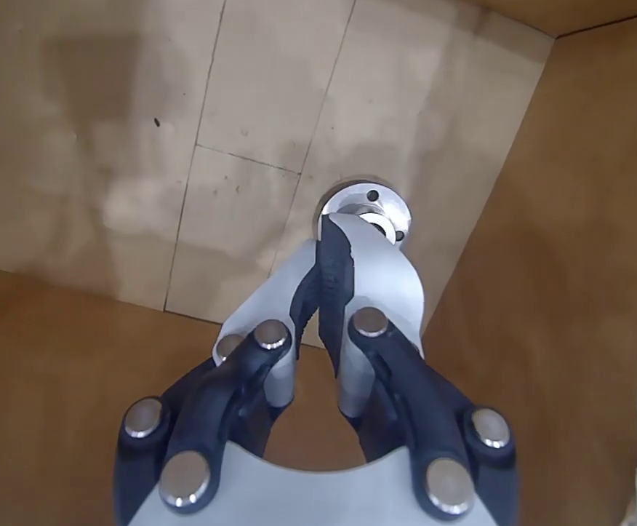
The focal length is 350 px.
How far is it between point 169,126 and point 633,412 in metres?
0.24

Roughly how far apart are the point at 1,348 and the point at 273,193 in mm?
157

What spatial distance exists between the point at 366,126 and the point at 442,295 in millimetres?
123

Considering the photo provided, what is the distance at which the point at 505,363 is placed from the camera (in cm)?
16.6

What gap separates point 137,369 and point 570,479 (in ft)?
0.65

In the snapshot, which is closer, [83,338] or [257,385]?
[257,385]

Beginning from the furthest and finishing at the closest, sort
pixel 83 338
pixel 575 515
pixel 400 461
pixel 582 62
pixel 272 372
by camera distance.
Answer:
1. pixel 83 338
2. pixel 582 62
3. pixel 575 515
4. pixel 272 372
5. pixel 400 461

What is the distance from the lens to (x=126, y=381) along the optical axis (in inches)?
7.02

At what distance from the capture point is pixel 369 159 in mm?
199

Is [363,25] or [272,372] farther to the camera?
[363,25]

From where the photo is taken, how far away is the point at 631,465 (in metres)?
0.10

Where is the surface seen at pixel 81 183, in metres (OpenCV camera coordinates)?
(-0.138, -0.046, 0.198)

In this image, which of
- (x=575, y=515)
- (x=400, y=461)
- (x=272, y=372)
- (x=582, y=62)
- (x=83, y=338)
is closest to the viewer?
(x=400, y=461)

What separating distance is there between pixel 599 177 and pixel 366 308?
0.394ft

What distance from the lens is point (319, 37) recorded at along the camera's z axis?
0.17 m

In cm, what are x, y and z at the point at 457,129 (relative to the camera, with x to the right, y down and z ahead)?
(7.9, -7.7, 19.3)

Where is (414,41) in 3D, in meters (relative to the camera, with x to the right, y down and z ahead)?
(0.051, -0.118, 0.175)

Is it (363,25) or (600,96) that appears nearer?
(600,96)

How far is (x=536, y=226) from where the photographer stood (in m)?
0.16

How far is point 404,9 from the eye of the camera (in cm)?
16.8

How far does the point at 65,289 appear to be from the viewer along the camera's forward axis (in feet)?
0.72

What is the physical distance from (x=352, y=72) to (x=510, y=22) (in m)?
0.09

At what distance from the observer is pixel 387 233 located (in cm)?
20.4
